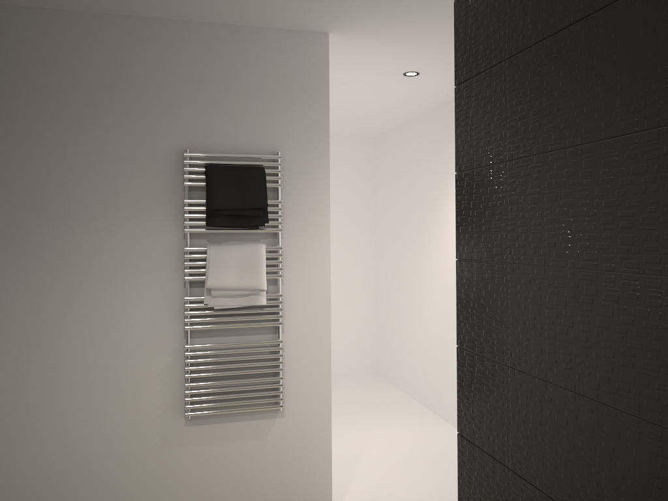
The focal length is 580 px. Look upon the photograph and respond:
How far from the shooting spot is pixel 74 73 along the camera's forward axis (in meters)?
2.66

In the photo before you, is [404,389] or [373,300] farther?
[373,300]

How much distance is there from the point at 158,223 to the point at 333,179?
3.48 m

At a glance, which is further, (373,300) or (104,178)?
(373,300)

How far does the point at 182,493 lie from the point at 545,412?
2005 mm

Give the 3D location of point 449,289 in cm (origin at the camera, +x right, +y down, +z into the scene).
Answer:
(91, 46, 453)

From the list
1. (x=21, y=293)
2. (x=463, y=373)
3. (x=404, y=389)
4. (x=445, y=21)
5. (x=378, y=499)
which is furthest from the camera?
(x=404, y=389)

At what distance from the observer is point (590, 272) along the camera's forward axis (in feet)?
4.16

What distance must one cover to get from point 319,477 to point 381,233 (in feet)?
11.0

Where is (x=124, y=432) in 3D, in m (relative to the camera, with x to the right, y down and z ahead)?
(-0.98, 0.94, 2.70)

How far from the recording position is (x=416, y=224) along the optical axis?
16.9 ft

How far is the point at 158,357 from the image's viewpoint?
2.75m

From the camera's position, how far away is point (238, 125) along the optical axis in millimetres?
2853

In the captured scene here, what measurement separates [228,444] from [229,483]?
0.62 feet

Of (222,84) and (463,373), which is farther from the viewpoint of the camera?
(222,84)

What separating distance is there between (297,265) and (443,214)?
6.63 feet

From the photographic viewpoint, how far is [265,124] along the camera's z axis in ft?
9.48

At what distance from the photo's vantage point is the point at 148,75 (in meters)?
2.74

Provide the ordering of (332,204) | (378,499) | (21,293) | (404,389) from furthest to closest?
(332,204) > (404,389) > (378,499) > (21,293)

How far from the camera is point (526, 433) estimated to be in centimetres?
150

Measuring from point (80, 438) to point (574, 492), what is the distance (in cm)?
220

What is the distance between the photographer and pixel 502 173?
1.60 m

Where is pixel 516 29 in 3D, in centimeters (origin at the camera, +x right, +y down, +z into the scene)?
(49, -54, 153)
